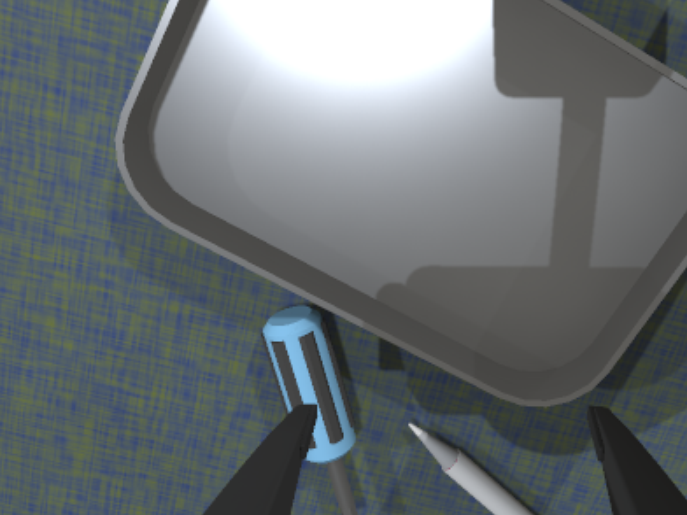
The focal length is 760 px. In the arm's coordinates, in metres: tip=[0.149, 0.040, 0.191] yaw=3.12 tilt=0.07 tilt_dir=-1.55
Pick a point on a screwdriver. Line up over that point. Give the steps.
Screwdriver: at (309, 382)
Where the gripper would land: (453, 253)
Error right in the picture ≈ -0.056 m
Error up in the picture ≈ -0.046 m
Picture right, in the arm's axes = (cos(yaw), sin(yaw)) = (cos(3.12), sin(3.12)) = (-1.000, 0.022)
Picture up, in the arm's axes = (-sin(yaw), cos(yaw)) = (-0.022, -1.000)
Move = error right × picture right + error up × picture up = -0.056 × (-1.000, 0.022) + (-0.046) × (-0.022, -1.000) = (0.057, 0.045) m
Goal = tip + move = (0.149, 0.040) + (0.057, 0.045) = (0.206, 0.085) m
Distance to move = √(0.057² + 0.045²) = 0.073 m
Lined up already (within 0.02 m)? 0.073 ≥ 0.02, so no
